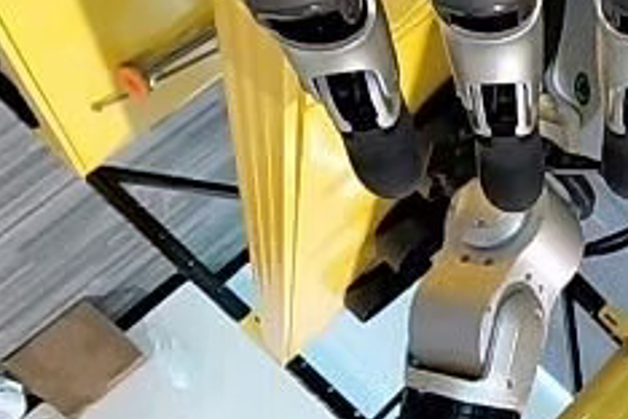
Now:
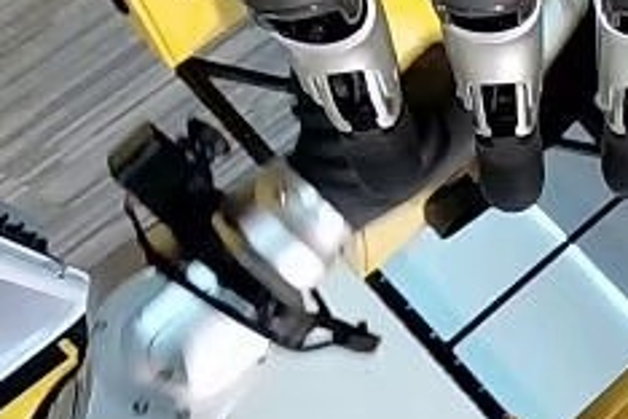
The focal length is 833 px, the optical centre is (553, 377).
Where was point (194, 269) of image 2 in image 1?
moved
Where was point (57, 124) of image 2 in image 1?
out of view
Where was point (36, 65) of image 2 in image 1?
out of view
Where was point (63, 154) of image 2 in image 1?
out of view
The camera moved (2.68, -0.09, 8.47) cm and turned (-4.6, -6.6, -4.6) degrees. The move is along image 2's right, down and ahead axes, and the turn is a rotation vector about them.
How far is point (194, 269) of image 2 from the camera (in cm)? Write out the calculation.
Match in image 1: it moved, so can't triangulate
Depth by eye ≈ 33.9 cm
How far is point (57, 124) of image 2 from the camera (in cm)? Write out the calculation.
Match in image 1: out of view, so can't triangulate
Depth by eye ≈ 160.9 cm
